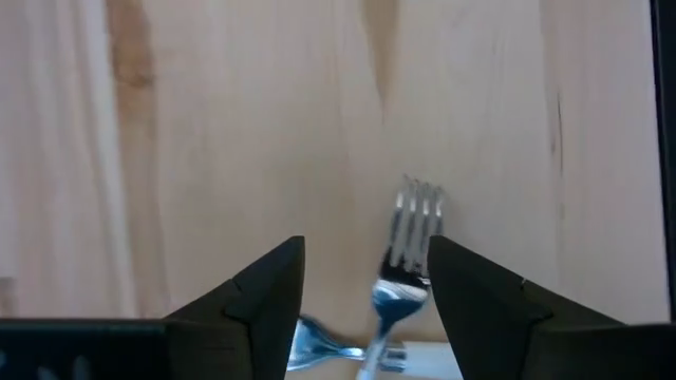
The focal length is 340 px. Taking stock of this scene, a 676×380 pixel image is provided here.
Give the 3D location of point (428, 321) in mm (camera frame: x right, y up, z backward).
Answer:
(36, -53, -140)

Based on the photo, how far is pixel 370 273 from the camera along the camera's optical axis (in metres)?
0.14

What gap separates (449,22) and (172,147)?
12.0 cm

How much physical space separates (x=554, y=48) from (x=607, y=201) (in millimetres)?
70

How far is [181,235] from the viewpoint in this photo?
130 millimetres

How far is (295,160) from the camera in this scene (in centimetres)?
13.4

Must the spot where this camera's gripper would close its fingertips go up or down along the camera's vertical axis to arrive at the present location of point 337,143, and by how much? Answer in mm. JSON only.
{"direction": "up", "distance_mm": 39}

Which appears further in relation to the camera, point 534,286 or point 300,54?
point 300,54

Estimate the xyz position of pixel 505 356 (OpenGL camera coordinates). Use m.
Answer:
(0.032, -0.032, -0.066)

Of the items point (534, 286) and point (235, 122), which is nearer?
point (534, 286)

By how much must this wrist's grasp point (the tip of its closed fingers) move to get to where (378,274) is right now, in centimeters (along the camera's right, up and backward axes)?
(0.4, -1.2, -1.9)

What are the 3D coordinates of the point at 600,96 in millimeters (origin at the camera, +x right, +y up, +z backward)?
(112, 42, -146)

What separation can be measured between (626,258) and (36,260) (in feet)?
0.79

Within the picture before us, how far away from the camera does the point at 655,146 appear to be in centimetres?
14.9

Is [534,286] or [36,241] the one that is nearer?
[534,286]

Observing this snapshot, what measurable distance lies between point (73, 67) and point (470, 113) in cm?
15.4

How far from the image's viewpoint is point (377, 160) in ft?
0.45

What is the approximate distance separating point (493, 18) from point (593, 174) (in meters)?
0.08

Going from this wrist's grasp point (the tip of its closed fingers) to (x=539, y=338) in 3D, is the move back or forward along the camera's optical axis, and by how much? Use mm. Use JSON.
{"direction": "back", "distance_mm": 53}

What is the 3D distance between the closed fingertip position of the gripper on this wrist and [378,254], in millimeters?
29

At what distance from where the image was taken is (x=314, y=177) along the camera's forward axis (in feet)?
0.44

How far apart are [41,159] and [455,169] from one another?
0.520 feet

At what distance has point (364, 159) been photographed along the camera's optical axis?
0.14 metres

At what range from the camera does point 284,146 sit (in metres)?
0.13

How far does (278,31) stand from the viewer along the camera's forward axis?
132 mm
